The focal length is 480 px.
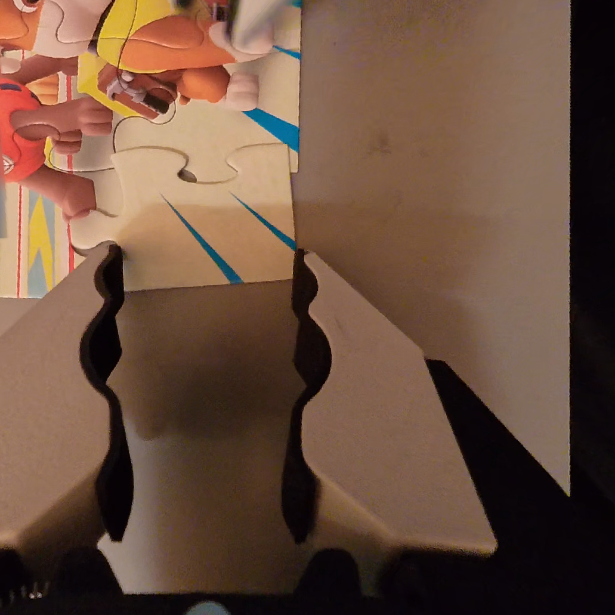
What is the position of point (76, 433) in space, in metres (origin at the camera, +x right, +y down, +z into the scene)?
(-0.037, 0.020, 0.071)

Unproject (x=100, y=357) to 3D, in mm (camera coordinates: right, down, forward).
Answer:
(-44, 10, 94)

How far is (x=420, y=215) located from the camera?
0.549 ft

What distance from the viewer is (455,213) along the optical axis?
0.557 feet

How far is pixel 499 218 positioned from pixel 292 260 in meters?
0.070

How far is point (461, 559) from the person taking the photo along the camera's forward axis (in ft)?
0.219

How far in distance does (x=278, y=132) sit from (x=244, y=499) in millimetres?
119

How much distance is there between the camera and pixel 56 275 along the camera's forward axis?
141 mm

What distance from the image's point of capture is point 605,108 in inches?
7.14

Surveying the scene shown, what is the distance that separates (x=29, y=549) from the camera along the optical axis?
0.056 meters

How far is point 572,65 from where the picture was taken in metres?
0.192

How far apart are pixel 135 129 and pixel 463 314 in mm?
122

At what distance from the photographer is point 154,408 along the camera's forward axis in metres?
0.144

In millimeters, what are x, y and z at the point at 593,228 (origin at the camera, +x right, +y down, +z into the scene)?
(92, -27, 182)

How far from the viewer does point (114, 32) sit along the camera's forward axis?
0.151 meters
